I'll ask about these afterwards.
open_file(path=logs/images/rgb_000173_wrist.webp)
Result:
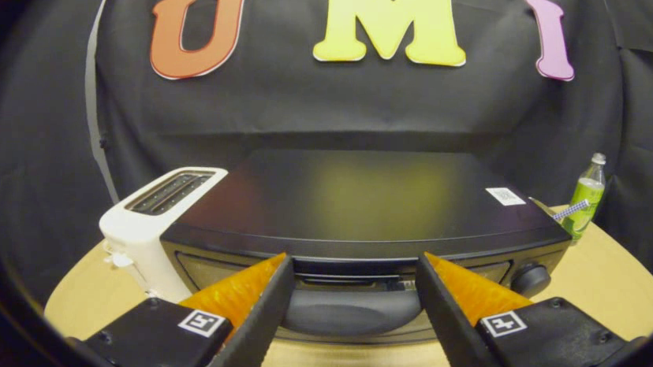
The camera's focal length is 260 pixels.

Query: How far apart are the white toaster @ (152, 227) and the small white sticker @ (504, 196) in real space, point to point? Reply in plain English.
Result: Roughly 34.7 cm.
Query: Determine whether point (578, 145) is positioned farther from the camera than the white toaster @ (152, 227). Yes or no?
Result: yes
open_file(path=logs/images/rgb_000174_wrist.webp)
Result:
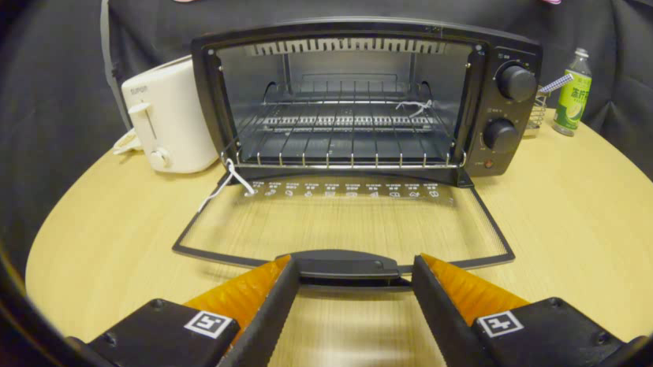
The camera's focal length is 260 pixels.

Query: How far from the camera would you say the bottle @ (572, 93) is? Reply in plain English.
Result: Its depth is about 27.6 cm.
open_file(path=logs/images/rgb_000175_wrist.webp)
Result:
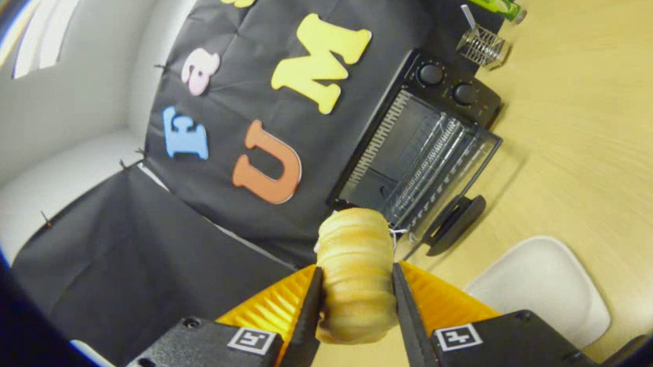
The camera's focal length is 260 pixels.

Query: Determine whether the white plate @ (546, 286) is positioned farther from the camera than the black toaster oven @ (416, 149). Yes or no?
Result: no
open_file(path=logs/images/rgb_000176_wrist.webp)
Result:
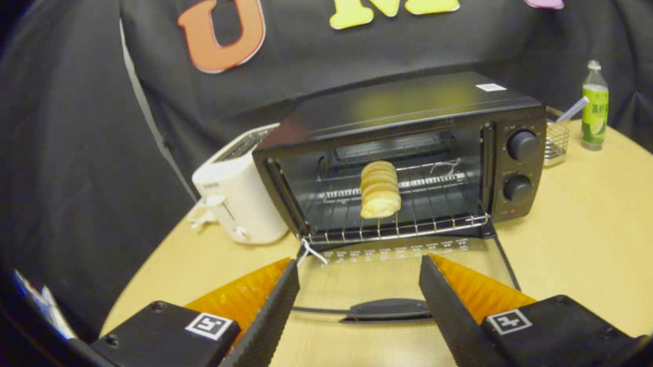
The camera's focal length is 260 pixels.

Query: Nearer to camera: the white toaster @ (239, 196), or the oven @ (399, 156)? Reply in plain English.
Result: The white toaster is the nearer one.
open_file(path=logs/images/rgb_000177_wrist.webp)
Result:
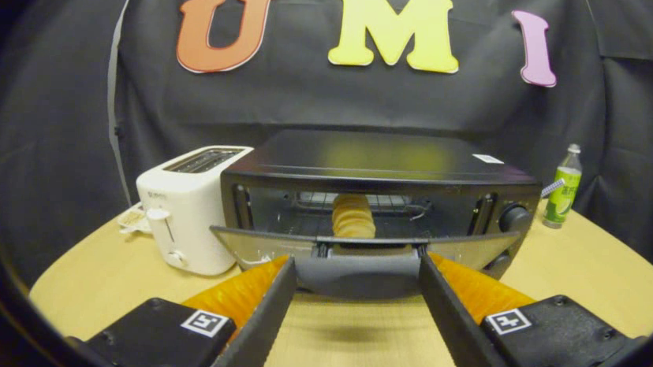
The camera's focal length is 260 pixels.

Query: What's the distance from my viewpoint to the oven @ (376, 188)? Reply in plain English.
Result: 20.9 cm, roughly.
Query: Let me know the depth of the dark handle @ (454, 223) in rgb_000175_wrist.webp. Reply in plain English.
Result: About 29.1 cm from the camera.
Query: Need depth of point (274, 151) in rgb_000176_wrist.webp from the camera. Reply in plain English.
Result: I'd say 27.1 cm.
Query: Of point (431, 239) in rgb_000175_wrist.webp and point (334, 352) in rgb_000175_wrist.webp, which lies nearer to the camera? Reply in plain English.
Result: I'd say point (431, 239) in rgb_000175_wrist.webp.
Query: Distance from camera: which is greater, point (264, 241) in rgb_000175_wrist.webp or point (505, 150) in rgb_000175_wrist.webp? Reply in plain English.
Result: Point (264, 241) in rgb_000175_wrist.webp is farther.
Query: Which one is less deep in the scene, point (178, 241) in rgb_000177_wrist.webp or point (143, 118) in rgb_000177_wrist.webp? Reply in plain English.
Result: Closer: point (178, 241) in rgb_000177_wrist.webp
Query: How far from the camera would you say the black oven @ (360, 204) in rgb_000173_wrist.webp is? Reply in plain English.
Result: 20.6 cm from the camera.
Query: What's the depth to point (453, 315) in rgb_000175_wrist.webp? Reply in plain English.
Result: Point (453, 315) in rgb_000175_wrist.webp sits about 7.9 cm away.
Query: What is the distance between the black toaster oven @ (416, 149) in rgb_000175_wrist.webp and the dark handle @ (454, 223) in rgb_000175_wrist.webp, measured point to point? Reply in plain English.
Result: Roughly 17.3 cm in a straight line.
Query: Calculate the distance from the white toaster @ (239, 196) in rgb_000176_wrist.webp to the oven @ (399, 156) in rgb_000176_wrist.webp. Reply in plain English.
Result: About 28.1 cm.
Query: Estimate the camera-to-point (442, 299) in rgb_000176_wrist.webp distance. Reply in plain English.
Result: I'd say 9.9 cm.
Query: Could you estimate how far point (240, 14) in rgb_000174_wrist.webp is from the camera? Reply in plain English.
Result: 47.0 cm or so.
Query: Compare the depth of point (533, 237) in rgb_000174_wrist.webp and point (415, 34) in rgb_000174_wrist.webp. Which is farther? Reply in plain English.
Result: I think point (533, 237) in rgb_000174_wrist.webp.
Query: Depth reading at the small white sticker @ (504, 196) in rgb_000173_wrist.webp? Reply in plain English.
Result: I'd estimate 20.1 cm.
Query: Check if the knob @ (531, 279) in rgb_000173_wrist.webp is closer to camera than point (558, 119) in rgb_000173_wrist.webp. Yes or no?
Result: yes
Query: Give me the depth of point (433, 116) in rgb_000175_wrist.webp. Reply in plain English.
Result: Around 37.3 cm.
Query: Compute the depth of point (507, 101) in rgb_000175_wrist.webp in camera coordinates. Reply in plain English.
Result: Close to 32.5 cm.
